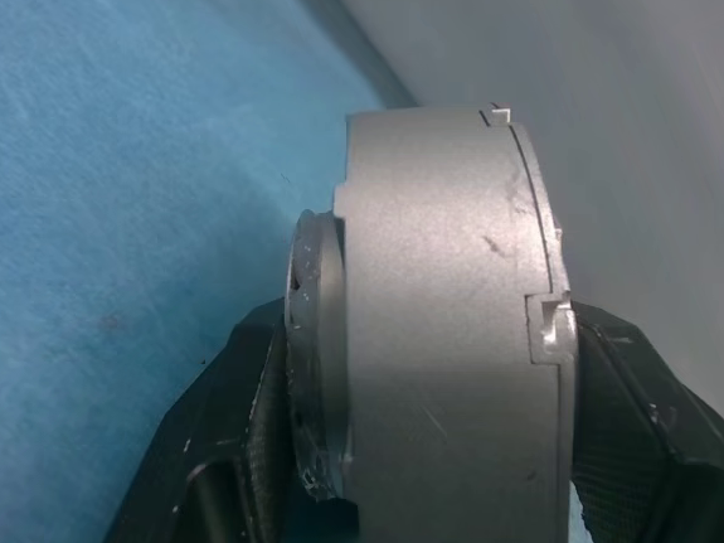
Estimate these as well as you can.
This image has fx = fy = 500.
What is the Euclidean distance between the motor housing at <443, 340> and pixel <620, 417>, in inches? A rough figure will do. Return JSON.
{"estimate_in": 1}
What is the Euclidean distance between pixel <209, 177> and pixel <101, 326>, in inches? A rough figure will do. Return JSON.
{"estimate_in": 3}
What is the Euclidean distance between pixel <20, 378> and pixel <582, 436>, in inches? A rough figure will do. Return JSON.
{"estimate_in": 4}
